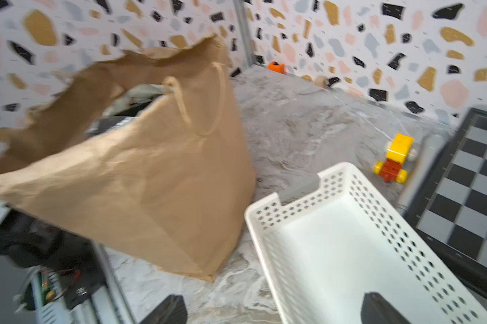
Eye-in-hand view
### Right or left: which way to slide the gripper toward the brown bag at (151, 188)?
left

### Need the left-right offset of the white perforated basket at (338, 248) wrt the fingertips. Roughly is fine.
108 mm to the right

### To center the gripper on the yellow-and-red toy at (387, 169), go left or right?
right

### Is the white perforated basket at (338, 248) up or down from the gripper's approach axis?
down

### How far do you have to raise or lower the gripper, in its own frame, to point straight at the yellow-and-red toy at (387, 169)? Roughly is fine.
98 mm down

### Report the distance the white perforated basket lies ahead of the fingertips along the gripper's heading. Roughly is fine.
roughly 235 mm

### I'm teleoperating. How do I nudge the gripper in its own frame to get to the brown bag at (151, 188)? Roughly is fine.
137 mm to the left / 33 mm down / 151 mm forward

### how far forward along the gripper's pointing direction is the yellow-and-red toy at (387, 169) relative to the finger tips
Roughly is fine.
roughly 344 mm

